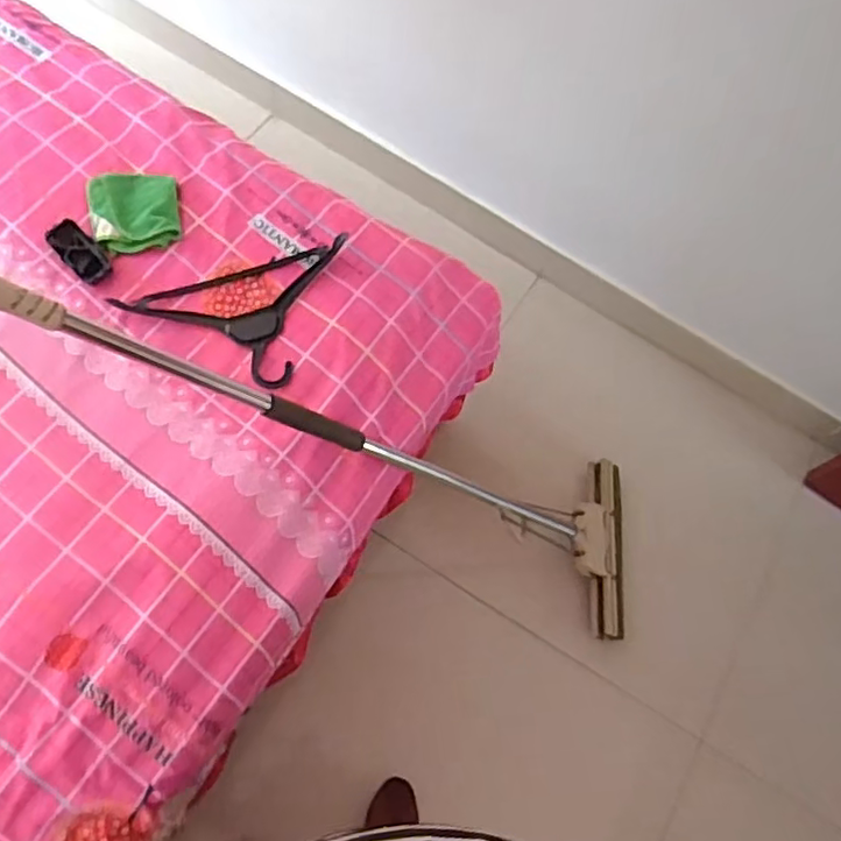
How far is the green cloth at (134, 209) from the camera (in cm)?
112.9
